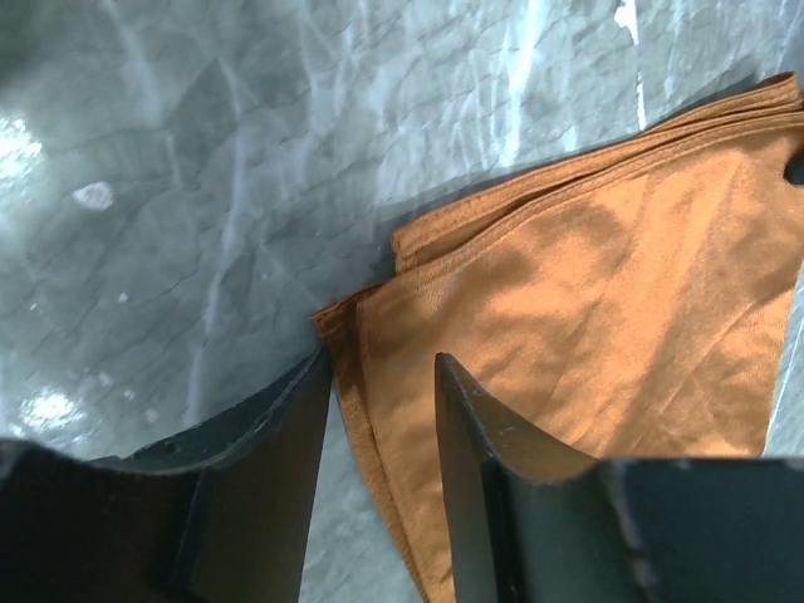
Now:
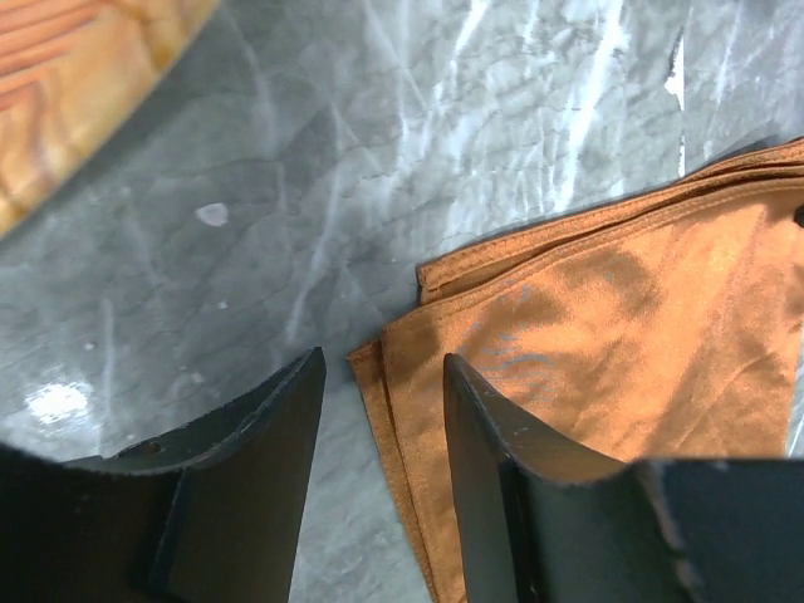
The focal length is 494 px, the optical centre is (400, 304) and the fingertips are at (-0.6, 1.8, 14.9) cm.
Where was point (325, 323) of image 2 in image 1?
[248, 308]
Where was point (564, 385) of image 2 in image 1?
[542, 349]
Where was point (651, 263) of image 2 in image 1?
[626, 216]
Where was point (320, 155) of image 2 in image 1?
[216, 119]
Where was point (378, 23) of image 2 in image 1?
out of view
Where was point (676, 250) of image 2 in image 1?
[652, 202]
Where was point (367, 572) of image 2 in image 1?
[333, 564]
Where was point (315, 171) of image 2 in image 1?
[212, 139]
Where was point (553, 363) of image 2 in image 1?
[529, 327]
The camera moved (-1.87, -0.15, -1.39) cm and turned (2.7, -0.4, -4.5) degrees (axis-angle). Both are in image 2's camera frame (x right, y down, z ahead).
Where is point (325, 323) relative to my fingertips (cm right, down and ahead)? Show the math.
Match in image 1: (248, 308)
Lens distortion: small
Without the rotation = (248, 308) rotated by (-2.7, 0.4, 4.5) degrees = (251, 319)
Shift in x = 251 − 325 = -74 px
Pixels from centre = 251 − 400 = -149 px
Depth = (focal length × move right − pixels from centre × move ahead) / shift = (494 × (-1.87) − (-149) × (-1.39)) / (-74) = (-923.78 − 207.11) / (-74) = -1130.89 / (-74) = 15.3 cm
Right of the camera = (x − centre x) × depth / focal length = (325 − 400) × 15.3 / 494 = -2.3 cm
Down from the camera = (y − centre y) × depth / focal length = (323 − 304) × 15.3 / 494 = 0.6 cm
From the fingertips = (right, down, depth) − fingertips = (-2.3, 0.6, 15.3) − (-0.6, 1.8, 14.9) = (-1.7, -1.2, 0.4) cm
Would closing now pinch that exact spot? maybe
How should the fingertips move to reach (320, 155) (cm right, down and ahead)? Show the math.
Match in image 1: (216, 119)
Lens distortion: small
Without the rotation = (216, 119) rotated by (-2.7, 0.4, 4.5) degrees = (237, 132)
Shift in x = 237 − 320 = -83 px
Pixels from centre = 237 − 400 = -163 px
Depth = (focal length × move right − pixels from centre × move ahead) / shift = (494 × (-1.87) − (-163) × (-1.39)) / (-83) = (-923.78 − 226.57) / (-83) = -1150.35 / (-83) = 13.9 cm
Right of the camera = (x − centre x) × depth / focal length = (320 − 400) × 13.9 / 494 = -2.3 cm
Down from the camera = (y − centre y) × depth / focal length = (155 − 304) × 13.9 / 494 = -4.2 cm
From the fingertips = (right, down, depth) − fingertips = (-2.3, -4.2, 13.9) − (-0.6, 1.8, 14.9) = (-1.7, -6.0, -1.0) cm
Would closing now pinch that exact spot? no
